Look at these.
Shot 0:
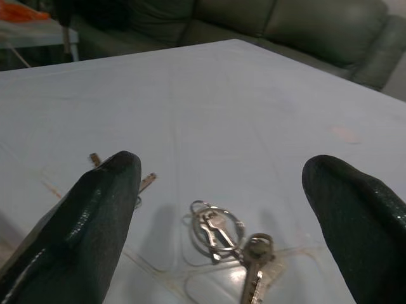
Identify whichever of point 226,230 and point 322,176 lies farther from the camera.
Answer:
point 226,230
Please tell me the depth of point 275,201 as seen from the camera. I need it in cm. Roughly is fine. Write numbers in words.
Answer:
twenty-two centimetres
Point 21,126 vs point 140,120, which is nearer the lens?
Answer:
point 21,126
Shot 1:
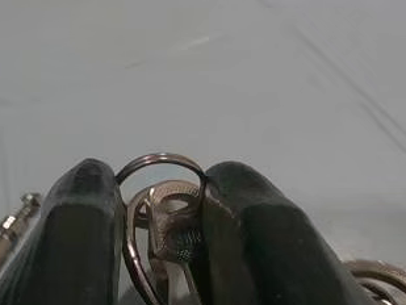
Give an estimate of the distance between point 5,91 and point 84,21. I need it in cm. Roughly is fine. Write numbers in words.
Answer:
five centimetres
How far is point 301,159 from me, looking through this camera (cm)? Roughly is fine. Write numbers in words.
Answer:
fifteen centimetres
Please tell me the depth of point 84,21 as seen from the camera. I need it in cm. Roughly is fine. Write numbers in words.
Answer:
twenty-two centimetres
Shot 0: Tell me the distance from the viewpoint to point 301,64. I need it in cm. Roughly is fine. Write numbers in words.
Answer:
seventy centimetres
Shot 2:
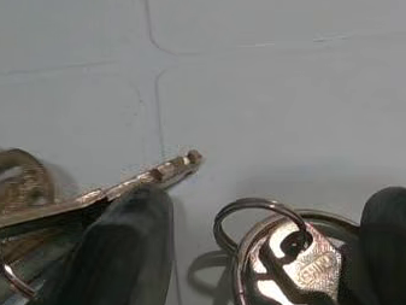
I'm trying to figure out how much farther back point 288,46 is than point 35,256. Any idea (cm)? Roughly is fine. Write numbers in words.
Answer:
six centimetres
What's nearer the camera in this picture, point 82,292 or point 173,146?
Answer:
point 82,292
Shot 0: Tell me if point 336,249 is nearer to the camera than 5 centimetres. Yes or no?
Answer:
no
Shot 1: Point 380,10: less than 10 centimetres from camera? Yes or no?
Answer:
no
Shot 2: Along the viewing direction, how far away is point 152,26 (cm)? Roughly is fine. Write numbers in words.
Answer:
sixteen centimetres
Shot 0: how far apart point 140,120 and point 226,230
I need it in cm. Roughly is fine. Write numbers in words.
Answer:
sixteen centimetres
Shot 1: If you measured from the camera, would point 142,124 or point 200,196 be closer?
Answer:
point 200,196
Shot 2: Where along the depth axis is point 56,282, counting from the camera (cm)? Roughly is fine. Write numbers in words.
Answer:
seven centimetres
